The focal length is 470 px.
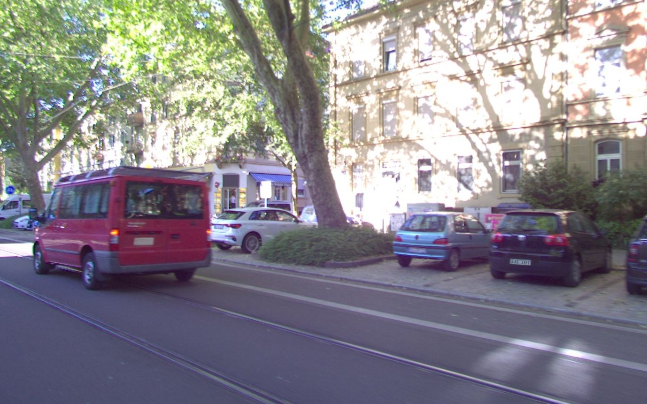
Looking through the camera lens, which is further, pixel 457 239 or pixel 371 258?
pixel 371 258

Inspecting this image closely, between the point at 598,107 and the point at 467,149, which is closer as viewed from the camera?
the point at 598,107

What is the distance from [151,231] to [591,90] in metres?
17.9

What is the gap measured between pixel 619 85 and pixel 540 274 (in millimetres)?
17602

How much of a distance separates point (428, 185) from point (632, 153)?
31.4 ft

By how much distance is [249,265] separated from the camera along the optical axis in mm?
12968

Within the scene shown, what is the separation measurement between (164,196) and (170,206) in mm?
1151

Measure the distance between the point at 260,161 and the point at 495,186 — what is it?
23249mm

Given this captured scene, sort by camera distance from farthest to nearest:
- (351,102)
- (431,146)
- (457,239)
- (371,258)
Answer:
(351,102) → (431,146) → (371,258) → (457,239)

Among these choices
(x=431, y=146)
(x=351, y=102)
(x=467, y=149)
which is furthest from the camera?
(x=351, y=102)

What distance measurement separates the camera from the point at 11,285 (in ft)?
30.5

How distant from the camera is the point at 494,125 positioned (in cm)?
2143

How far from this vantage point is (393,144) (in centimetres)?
2584

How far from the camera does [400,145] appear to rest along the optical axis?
2540 cm

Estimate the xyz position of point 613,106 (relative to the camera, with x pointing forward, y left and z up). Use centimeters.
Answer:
(1769, -1151, 370)

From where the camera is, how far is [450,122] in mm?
23111

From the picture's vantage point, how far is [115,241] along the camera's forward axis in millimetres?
7737

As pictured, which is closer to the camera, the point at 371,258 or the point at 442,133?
the point at 371,258

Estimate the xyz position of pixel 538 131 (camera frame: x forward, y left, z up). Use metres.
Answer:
(19.93, -9.48, 3.04)

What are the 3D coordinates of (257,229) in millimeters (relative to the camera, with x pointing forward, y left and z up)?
(15158, 2070, -846)

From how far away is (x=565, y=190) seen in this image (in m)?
16.3

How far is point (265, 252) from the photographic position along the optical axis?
13.4 m

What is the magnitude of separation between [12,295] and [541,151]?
19094 millimetres
